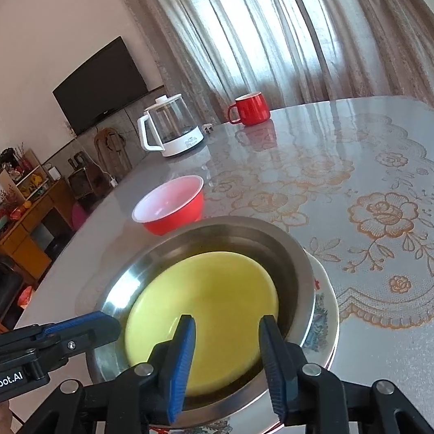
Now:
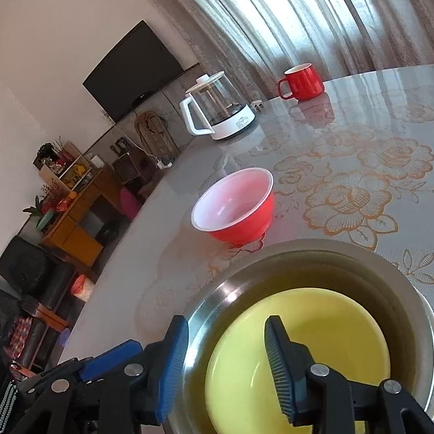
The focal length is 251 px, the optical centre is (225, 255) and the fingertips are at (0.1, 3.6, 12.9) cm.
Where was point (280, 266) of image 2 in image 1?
[196, 239]
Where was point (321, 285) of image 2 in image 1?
[228, 250]
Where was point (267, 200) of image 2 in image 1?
[197, 198]
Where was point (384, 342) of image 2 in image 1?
[275, 294]
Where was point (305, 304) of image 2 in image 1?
[213, 263]
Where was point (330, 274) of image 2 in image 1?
[238, 244]
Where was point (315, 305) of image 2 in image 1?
[221, 264]
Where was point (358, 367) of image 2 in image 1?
[250, 313]
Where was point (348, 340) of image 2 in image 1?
[246, 294]
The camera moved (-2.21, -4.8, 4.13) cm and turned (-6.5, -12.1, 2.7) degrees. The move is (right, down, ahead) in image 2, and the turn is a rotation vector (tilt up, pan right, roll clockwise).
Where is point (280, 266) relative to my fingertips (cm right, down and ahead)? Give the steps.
In image 1: (196, 239)
Lens distortion: small
With the camera's turn undone = (196, 239) rotated by (6.5, 12.1, -2.7) degrees = (248, 210)
Parallax in y = 210 - 266 = -56 px
Pixels from centre = 210 - 255 = -45 px
Depth = (focal length · move down - pixels from centre · move ahead) / parallax = (251 · (-4.8) - (-45) · 4.13) / (-56) = (-1204.8 - (-185.85)) / (-56) = -1018.95 / (-56) = 18.2 cm
Right of the camera = (x - centre x) · depth / focal length = (280 - 225) · 18.2 / 251 = 4.0 cm
Down from the camera = (y - centre y) · depth / focal length = (266 - 255) · 18.2 / 251 = 0.8 cm
From the fingertips = (right, down, depth) - fingertips = (4.0, 0.8, 18.2) - (0.1, 3.6, 12.9) = (3.9, -2.8, 5.3) cm
Between the fingers? no
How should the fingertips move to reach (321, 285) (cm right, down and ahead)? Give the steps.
In image 1: (228, 250)
Lens distortion: small
With the camera's turn undone = (228, 250) rotated by (6.5, 12.1, -2.7) degrees = (281, 219)
Parallax in y = 219 - 285 = -66 px
Pixels from centre = 219 - 255 = -36 px
Depth = (focal length · move down - pixels from centre · move ahead) / parallax = (251 · (-4.8) - (-36) · 4.13) / (-66) = (-1204.8 - (-148.68)) / (-66) = -1056.12 / (-66) = 16.0 cm
Right of the camera ≈ 6.4 cm
Down from the camera ≈ 2.0 cm
From the fingertips = (right, down, depth) - fingertips = (6.4, 2.0, 16.0) - (0.1, 3.6, 12.9) = (6.3, -1.6, 3.1) cm
Between the fingers? no
